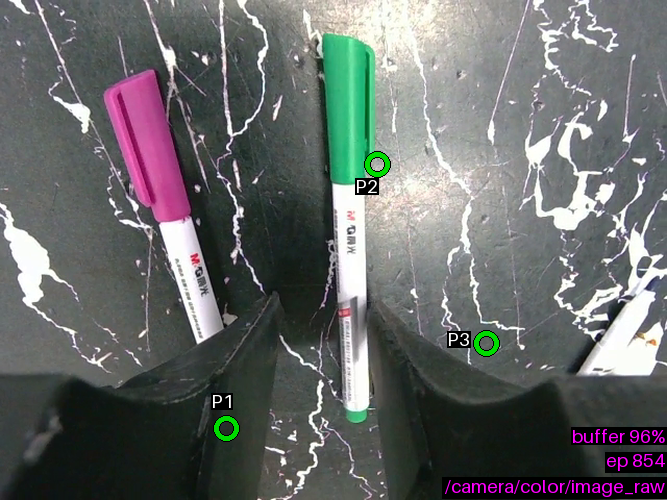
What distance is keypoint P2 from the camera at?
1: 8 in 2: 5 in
2
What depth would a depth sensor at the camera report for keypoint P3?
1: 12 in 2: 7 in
2
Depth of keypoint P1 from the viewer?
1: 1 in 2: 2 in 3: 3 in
3
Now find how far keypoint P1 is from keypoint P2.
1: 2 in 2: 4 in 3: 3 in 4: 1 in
2
